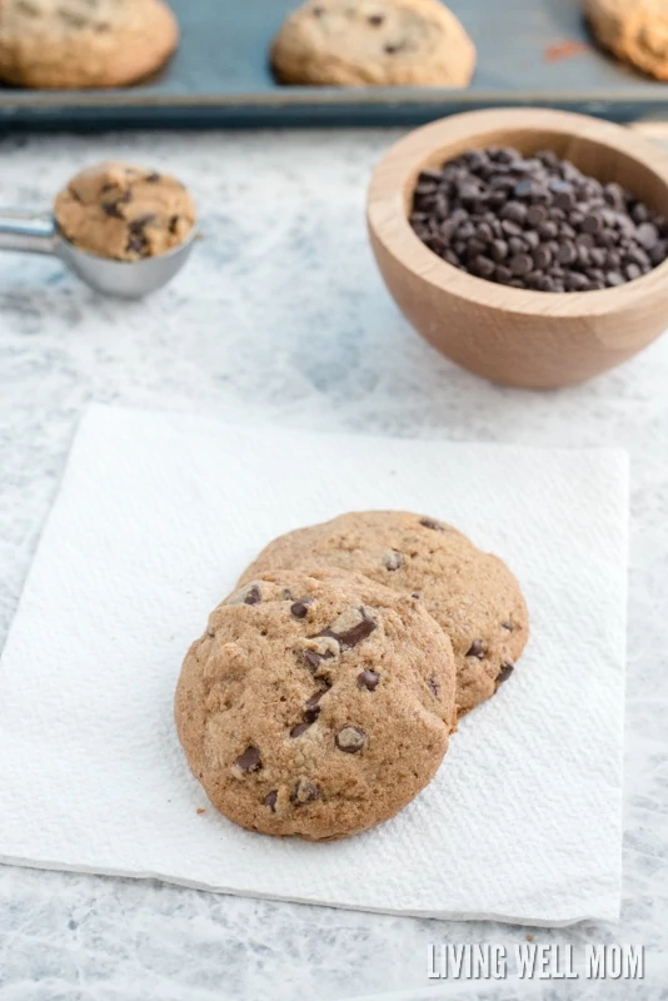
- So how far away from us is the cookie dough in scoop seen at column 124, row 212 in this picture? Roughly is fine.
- 51 cm.
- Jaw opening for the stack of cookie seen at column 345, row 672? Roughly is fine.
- 9 cm.
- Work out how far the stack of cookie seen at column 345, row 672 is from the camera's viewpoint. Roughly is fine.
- 39 cm.
